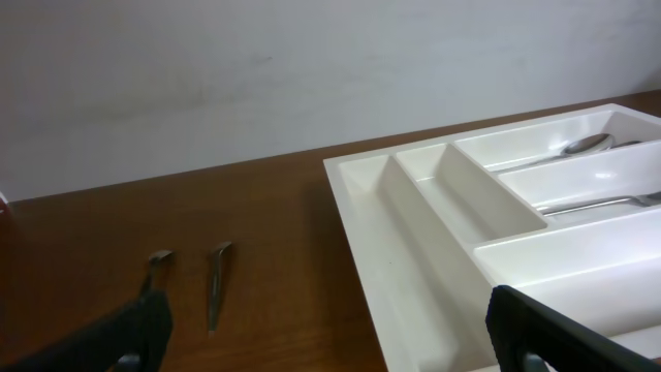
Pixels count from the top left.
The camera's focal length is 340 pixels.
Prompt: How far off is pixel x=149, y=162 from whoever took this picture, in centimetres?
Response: Roughly 58.3 cm.

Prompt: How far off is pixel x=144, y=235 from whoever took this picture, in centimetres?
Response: Roughly 44.3 cm.

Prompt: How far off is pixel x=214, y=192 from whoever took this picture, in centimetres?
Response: Roughly 51.9 cm.

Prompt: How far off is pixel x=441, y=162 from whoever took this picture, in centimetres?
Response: Roughly 45.6 cm.

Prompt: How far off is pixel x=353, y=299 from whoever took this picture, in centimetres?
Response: Roughly 30.5 cm.

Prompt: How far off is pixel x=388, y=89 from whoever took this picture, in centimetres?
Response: Roughly 58.1 cm.

